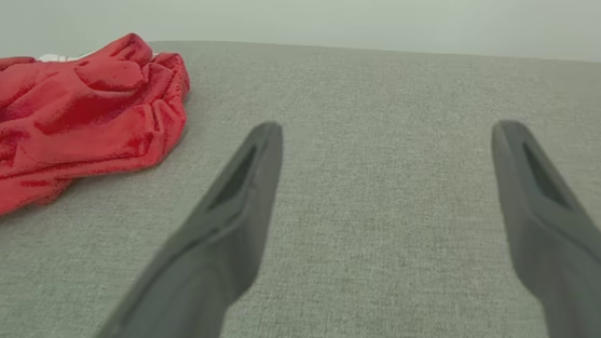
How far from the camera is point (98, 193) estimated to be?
33.2 cm

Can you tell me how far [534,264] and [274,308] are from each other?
188 mm

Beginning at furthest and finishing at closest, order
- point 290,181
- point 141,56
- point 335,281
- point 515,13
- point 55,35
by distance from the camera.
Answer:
point 55,35
point 515,13
point 141,56
point 290,181
point 335,281

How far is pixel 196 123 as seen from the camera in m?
0.387

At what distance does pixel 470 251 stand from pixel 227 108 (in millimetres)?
216

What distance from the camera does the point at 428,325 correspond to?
238mm

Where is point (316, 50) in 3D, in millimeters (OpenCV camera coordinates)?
(15, -113, 494)

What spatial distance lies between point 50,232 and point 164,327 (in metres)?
0.268

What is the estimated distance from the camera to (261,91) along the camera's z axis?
0.422 metres

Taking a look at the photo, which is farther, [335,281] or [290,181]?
[290,181]

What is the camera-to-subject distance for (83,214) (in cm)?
31.9

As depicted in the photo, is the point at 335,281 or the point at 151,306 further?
the point at 335,281

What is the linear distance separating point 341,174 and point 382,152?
3.3 centimetres

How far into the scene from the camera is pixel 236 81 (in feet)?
1.444

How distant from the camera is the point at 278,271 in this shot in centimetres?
27.1

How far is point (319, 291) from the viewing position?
0.259m

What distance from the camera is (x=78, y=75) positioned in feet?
1.133

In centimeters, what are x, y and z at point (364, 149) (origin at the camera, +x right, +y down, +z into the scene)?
(4.2, -1.3, 34.2)

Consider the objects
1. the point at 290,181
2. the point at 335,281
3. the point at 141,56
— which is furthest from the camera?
the point at 141,56

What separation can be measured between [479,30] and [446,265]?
1.498 feet

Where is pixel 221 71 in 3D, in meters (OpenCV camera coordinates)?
(-0.067, -0.085, 0.462)

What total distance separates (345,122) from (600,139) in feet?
0.582

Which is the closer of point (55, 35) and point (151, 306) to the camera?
point (151, 306)
